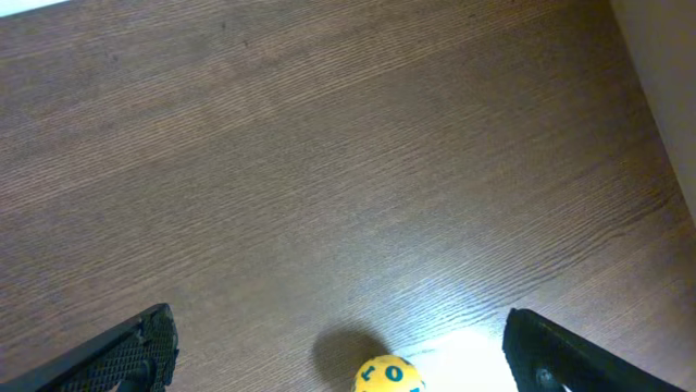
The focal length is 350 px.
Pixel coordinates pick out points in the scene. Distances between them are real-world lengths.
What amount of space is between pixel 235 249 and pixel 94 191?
125mm

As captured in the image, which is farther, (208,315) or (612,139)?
(612,139)

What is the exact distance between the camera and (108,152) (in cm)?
29.5

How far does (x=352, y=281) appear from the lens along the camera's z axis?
0.336 meters

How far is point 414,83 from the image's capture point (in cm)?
36.4

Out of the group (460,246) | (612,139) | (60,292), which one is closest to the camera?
(60,292)

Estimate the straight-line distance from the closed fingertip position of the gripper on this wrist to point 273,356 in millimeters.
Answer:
255

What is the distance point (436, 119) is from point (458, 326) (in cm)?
21.4

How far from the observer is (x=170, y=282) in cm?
30.0

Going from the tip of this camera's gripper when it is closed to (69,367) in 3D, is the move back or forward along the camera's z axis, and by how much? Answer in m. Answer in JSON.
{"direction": "back", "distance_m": 0.035}

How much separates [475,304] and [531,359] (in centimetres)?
30.5

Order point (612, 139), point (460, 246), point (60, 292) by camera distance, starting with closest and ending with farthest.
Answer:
point (60, 292), point (460, 246), point (612, 139)

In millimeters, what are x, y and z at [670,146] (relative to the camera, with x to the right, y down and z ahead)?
(406, -60, 436)

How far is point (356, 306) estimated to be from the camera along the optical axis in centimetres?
33.5

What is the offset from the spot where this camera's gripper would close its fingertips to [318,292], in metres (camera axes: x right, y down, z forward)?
(-0.025, 0.056, 0.233)

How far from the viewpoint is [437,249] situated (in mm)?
359

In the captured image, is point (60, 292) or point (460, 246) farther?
point (460, 246)

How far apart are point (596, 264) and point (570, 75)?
22.2cm

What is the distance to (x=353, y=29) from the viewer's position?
352 millimetres

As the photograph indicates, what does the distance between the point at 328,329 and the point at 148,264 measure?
6.63 inches

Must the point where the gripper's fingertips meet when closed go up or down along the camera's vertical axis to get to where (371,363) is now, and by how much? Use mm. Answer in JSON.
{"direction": "down", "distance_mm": 109}

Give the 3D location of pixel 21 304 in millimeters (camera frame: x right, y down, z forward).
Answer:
(-254, 86, 274)

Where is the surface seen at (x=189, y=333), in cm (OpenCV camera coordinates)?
(-13.3, 11.9, 30.1)

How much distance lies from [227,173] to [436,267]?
222 mm

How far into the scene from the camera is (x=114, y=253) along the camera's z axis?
29.1cm

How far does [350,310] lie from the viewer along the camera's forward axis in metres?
0.334

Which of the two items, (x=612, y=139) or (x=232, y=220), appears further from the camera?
(x=612, y=139)
